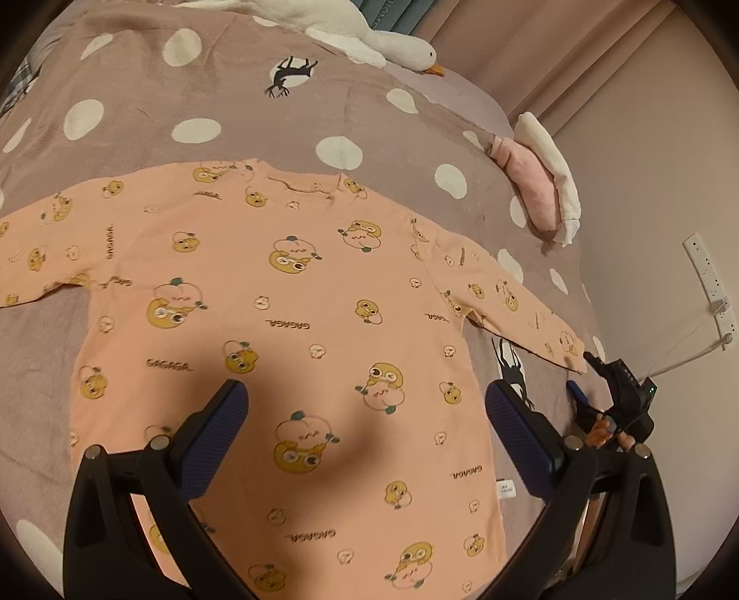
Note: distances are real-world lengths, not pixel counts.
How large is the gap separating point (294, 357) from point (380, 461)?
0.102 m

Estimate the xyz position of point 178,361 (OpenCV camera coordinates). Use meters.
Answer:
(-0.130, 0.040, 0.158)

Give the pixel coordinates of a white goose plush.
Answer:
(360, 33)

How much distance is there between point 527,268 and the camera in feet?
1.483

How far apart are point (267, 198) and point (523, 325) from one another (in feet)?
1.193

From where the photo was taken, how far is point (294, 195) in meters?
0.274

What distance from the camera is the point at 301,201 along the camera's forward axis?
274 millimetres

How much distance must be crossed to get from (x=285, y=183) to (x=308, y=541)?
32.4 cm

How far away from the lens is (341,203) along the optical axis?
0.298 m

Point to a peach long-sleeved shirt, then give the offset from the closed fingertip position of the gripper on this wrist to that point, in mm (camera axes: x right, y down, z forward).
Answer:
[295, 314], offset (-58, -25, 87)

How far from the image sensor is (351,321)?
0.782 ft

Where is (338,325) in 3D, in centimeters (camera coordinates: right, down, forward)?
(-2.6, 1.9, 23.1)

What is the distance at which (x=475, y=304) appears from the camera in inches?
12.42

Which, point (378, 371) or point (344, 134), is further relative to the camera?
point (344, 134)

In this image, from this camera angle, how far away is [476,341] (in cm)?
29.7

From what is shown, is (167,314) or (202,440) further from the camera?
(167,314)

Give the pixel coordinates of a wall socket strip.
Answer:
[711, 286]

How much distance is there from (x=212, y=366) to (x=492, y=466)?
10.35 inches

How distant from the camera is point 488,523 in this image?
0.196m

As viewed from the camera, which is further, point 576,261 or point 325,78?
point 576,261
